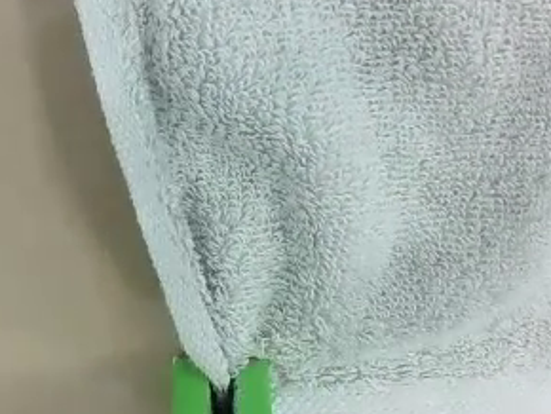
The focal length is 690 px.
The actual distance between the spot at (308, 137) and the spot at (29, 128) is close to 0.056 m.
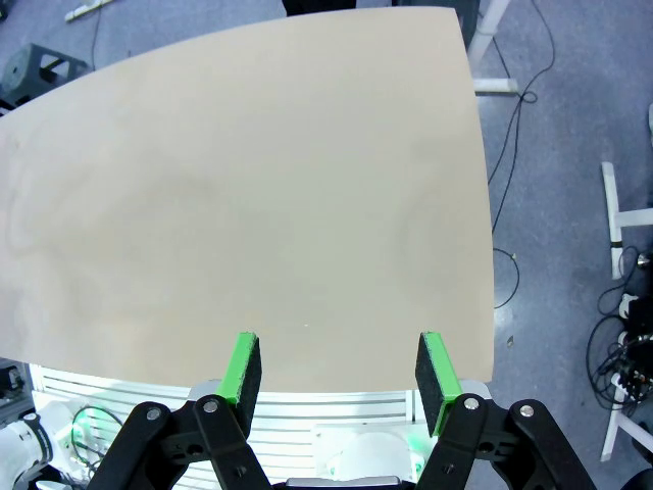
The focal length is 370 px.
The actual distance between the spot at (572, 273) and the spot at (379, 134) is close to 1.251 m.
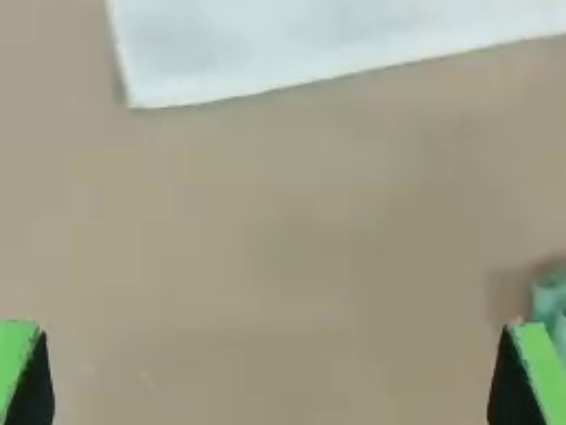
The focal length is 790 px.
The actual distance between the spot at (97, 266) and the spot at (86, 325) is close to 0.039 m.
